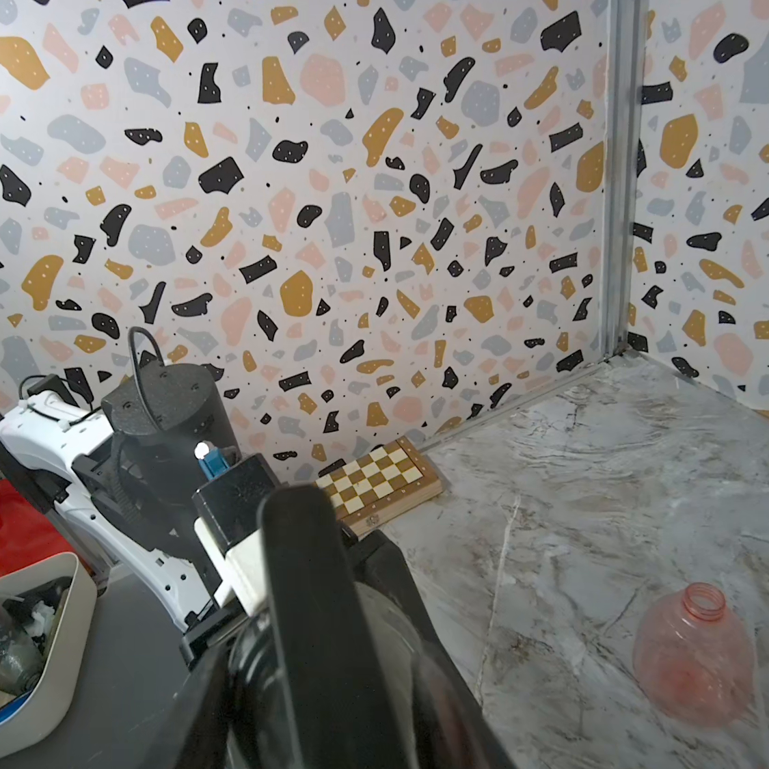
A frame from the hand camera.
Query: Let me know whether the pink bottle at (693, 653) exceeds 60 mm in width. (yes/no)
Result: yes
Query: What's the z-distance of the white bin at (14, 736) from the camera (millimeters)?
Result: 571 mm
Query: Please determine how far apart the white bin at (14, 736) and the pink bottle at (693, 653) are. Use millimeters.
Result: 744 mm
